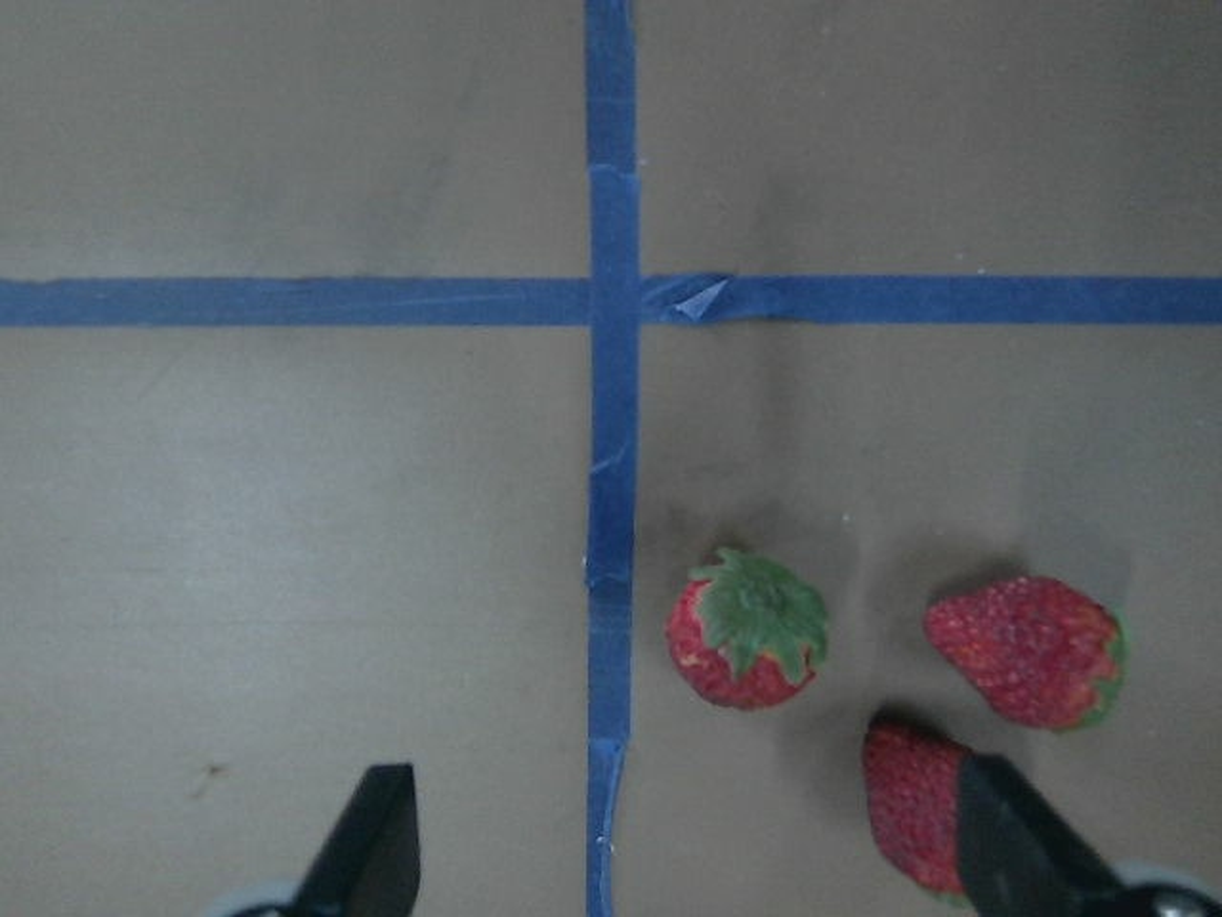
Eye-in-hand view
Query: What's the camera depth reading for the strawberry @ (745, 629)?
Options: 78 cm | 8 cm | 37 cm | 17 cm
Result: 17 cm
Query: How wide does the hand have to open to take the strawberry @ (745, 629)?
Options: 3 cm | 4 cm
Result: 3 cm
